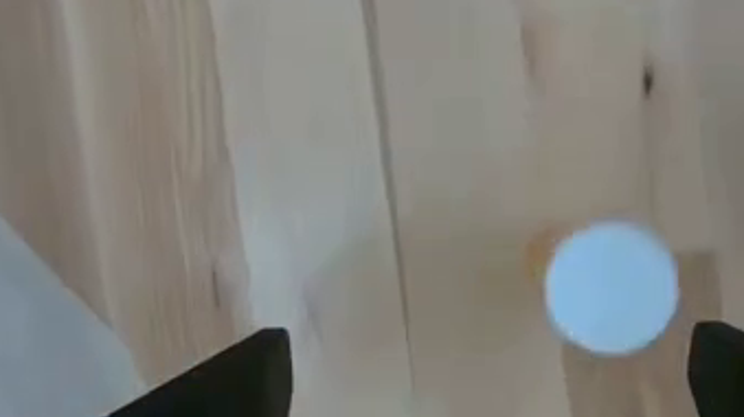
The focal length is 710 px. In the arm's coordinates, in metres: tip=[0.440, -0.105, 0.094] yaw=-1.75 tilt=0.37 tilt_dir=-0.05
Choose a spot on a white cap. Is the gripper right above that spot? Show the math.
White cap: at (613, 273)
Spot straight below the gripper: (475, 306)
Offset right in the picture ~ 0.026 m
Offset up in the picture ~ 0.012 m
Picture right, in the arm's axes = (cos(yaw), sin(yaw)) = (cos(-1.75), sin(-1.75)) = (-0.178, -0.984)
Picture up, in the arm's axes = (-sin(yaw), cos(yaw)) = (0.984, -0.178)
Move = offset right * picture right + offset up * picture up = 0.026 * (-0.178, -0.984) + 0.012 * (0.984, -0.178) = (0.007, -0.028) m
Goal = tip + move = (0.440, -0.105) + (0.007, -0.028) = (0.447, -0.133) m
Length of the move = sqrt(0.007**2 + (-0.028)**2) = 0.029 m
Lined up (within 0.02 m)? 0.029 >= 0.02, so no
